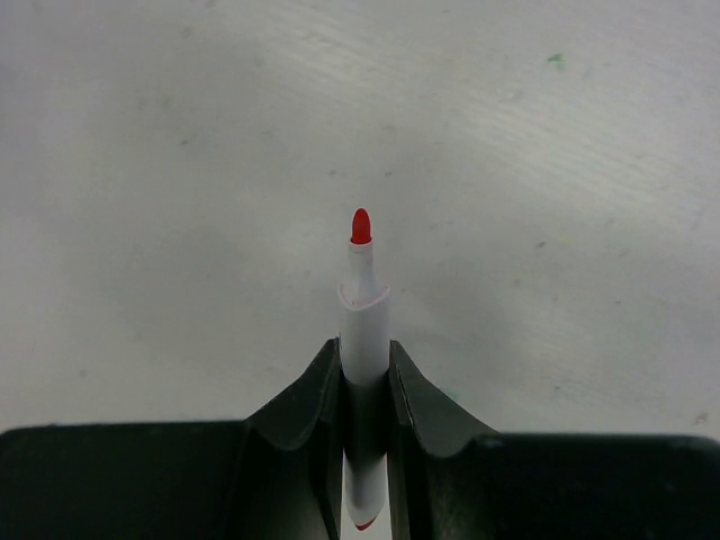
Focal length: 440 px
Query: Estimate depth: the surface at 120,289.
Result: 8.8 inches
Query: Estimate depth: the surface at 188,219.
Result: 8.2 inches
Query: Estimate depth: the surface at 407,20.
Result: 6.6 inches
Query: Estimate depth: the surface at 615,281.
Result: 7.0 inches
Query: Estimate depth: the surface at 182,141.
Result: 7.8 inches
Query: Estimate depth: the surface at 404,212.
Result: 7.4 inches
